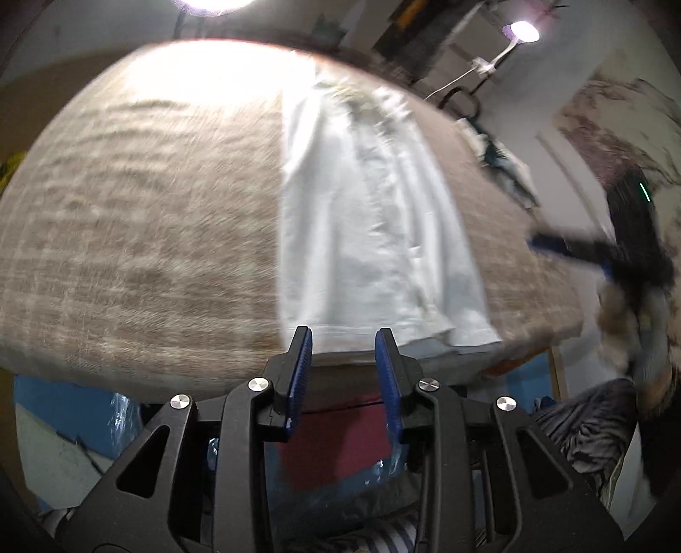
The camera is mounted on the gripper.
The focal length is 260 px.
brown checked bedcover position in the image ... (128, 213)
farther from lens, the point at (527, 199) or the point at (240, 401) ... the point at (527, 199)
lens-to-point at (193, 75) distance ... 0.265 meters
